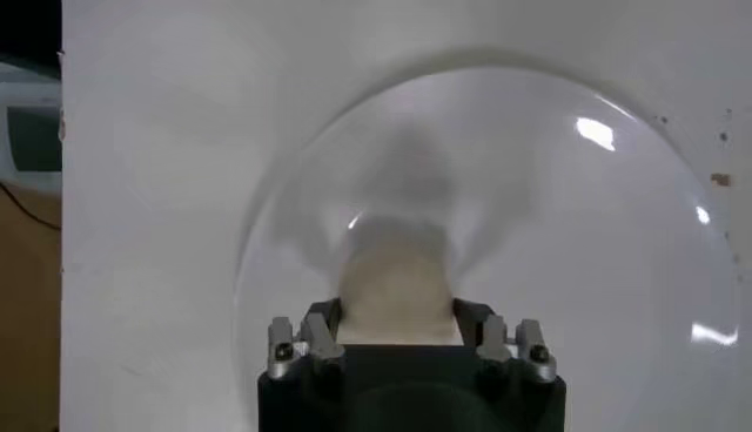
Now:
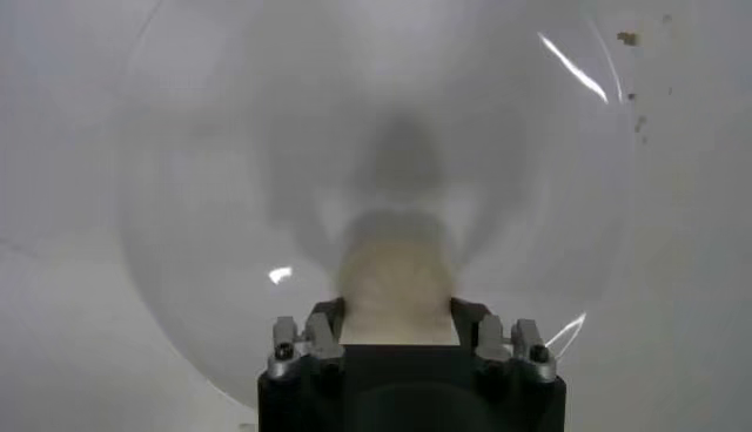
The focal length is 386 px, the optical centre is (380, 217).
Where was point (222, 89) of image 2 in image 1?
[338, 237]
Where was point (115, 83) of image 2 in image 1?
[238, 226]
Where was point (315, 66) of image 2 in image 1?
[423, 213]
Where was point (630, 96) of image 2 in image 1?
[725, 236]
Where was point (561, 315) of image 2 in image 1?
out of view
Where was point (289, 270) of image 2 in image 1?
hidden
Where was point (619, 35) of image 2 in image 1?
[713, 176]
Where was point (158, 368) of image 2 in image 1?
out of view
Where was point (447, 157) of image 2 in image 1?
[544, 297]
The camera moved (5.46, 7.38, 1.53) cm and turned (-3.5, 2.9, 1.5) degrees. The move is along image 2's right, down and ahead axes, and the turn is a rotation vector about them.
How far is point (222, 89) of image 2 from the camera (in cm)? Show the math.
Match in image 1: (338, 237)
Lens distortion: small
Corrected for the turn = (338, 237) rotated by (3.5, -2.9, -1.5) degrees = (318, 215)
Parallax in y = 215 − 89 = 126 px
Pixels from centre = 215 − 217 = -2 px
Depth = (focal length × move down − pixels from centre × move ahead) / parallax = (386 × 7.38 − (-2) × 1.53) / 126 = (2848.68 − (-3.06)) / 126 = 2851.74 / 126 = 22.6 cm
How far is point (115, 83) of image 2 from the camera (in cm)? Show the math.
Match in image 1: (238, 226)
Lens distortion: small
Corrected for the turn = (238, 226) rotated by (3.5, -2.9, -1.5) degrees = (215, 206)
Parallax in y = 206 − 83 = 123 px
Pixels from centre = 206 − 217 = -11 px
Depth = (focal length × move down − pixels from centre × move ahead) / parallax = (386 × 7.38 − (-11) × 1.53) / 123 = (2848.68 − (-16.83)) / 123 = 2865.51 / 123 = 23.3 cm
